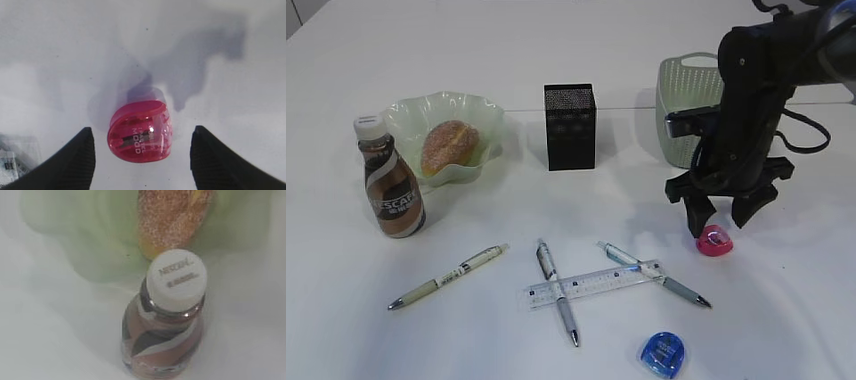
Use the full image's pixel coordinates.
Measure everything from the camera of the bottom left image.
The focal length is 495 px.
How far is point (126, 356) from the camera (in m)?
0.37
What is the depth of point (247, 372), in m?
0.41
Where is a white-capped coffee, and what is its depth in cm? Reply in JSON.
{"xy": [166, 324], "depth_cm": 28.9}
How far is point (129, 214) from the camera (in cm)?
45.4
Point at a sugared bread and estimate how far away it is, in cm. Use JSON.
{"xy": [172, 192], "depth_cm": 39.6}
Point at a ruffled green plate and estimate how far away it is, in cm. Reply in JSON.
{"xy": [57, 198], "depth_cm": 43.7}
